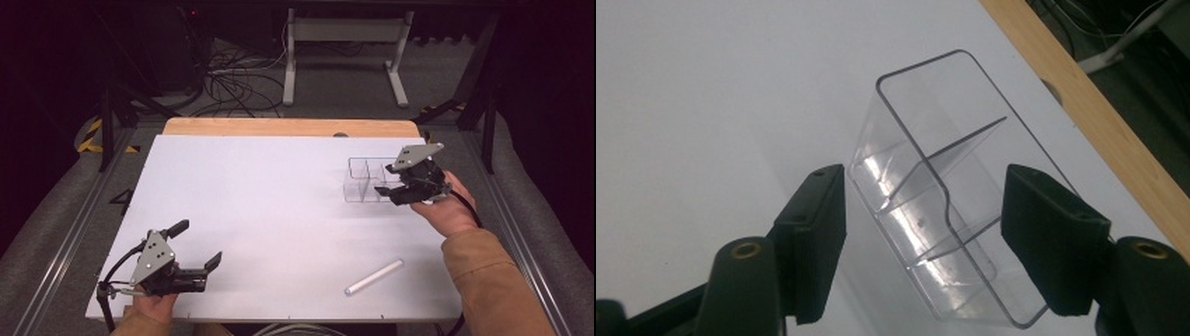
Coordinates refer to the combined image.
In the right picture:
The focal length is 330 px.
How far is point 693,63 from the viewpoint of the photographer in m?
0.237

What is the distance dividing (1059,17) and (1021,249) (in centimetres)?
190.0

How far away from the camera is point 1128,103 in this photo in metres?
1.501

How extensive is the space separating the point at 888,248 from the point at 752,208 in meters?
0.094

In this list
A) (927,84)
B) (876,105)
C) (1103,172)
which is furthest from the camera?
(1103,172)

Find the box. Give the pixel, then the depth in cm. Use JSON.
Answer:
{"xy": [931, 137], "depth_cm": 21.9}

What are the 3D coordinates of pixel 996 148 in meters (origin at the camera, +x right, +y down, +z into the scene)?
(0.059, -0.011, 0.187)

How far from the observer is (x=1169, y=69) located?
64.71 inches

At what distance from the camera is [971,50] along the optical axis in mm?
327

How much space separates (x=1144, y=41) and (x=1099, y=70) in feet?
1.152

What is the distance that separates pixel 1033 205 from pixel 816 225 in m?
0.055

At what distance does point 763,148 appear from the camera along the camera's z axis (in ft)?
0.743

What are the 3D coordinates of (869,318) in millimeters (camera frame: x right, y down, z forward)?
(-15, 95, 204)

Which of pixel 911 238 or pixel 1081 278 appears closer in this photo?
pixel 1081 278

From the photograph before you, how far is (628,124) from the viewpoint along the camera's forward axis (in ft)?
0.680

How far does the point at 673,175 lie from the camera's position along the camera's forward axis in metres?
0.203

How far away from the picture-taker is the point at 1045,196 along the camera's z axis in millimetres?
81

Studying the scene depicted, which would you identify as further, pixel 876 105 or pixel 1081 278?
pixel 876 105
